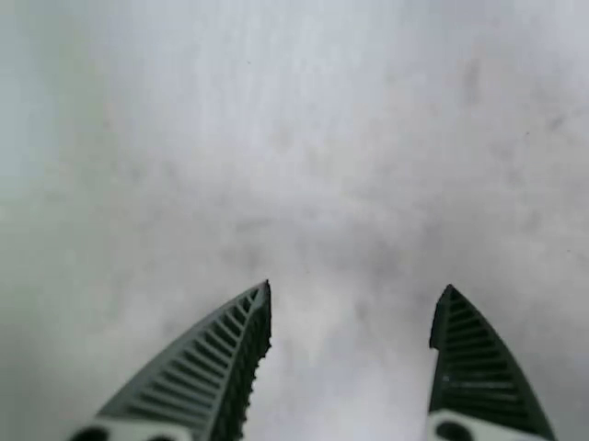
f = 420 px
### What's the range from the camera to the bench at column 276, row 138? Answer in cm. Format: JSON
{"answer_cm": 12.9}

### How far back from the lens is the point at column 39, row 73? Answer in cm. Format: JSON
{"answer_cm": 13.4}

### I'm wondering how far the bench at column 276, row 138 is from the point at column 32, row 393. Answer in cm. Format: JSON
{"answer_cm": 12.0}

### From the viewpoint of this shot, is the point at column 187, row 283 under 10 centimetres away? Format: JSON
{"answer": false}

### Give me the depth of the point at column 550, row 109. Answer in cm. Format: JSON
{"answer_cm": 12.2}

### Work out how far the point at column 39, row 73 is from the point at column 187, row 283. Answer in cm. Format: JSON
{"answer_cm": 8.2}

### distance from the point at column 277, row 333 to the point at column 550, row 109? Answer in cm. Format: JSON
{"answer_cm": 10.6}

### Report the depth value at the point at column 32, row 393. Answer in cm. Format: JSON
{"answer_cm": 14.3}

